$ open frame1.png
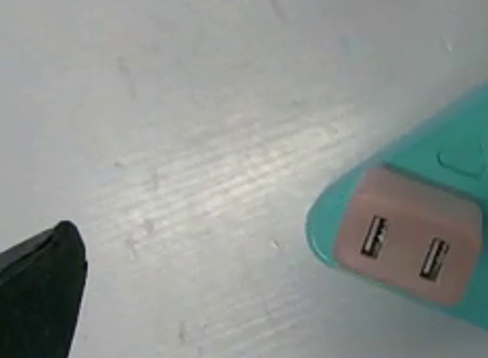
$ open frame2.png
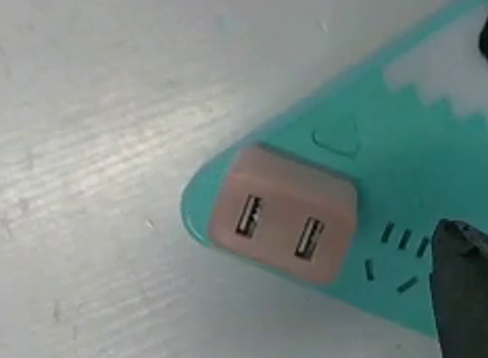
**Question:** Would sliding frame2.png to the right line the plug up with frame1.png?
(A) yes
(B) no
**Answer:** (A)

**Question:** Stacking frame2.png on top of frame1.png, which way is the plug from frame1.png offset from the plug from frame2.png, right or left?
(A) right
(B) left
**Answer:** (A)

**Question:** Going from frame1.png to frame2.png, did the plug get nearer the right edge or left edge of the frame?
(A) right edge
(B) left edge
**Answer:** (B)

